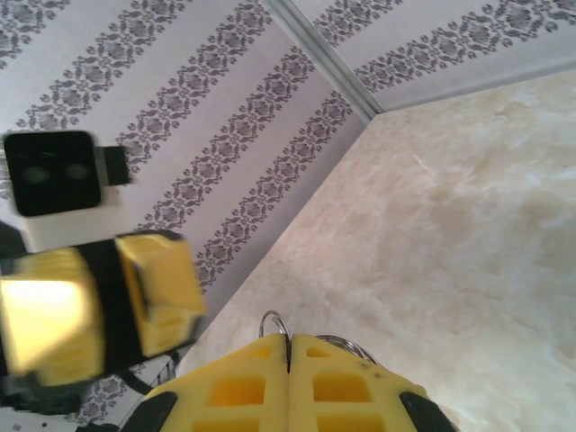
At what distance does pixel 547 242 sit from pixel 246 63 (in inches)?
25.38

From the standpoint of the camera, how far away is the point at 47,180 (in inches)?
6.91

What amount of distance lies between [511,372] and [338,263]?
28.9 cm

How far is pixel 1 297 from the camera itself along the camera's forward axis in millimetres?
113

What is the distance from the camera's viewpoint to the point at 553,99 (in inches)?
16.47

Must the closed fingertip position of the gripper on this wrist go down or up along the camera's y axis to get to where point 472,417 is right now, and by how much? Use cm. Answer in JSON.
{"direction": "down", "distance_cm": 11.4}

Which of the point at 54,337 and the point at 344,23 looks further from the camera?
the point at 344,23

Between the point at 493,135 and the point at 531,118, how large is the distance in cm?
4.4

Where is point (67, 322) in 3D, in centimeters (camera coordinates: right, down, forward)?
(-6.8, 3.2, 10.8)

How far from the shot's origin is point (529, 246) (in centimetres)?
31.9

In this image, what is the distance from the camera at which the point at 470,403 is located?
0.271 metres

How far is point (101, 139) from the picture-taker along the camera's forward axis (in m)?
0.670

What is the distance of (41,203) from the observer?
0.175 meters

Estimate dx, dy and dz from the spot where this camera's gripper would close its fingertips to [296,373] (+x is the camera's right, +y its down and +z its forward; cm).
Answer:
(0.1, -0.5, -2.3)

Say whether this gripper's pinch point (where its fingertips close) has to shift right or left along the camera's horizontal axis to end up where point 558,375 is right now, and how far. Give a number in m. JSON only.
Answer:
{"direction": "right", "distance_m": 0.186}

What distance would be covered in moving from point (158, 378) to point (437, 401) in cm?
64.5

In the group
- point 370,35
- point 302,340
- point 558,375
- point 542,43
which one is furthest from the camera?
point 370,35

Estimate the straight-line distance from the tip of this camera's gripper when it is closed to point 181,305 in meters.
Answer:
0.056

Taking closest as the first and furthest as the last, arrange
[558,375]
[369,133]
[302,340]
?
[302,340] → [558,375] → [369,133]

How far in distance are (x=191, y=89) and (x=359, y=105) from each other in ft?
1.271

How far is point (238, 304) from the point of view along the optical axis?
700mm

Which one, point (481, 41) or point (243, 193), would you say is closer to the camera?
point (481, 41)

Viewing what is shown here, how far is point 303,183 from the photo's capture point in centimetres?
82.9

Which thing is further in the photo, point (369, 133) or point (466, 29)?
point (369, 133)

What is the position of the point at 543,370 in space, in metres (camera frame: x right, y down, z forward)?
(0.182, 0.107, 0.250)

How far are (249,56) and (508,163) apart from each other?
55.6 centimetres

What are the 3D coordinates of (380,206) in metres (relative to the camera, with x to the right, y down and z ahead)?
(0.142, -0.021, 0.549)
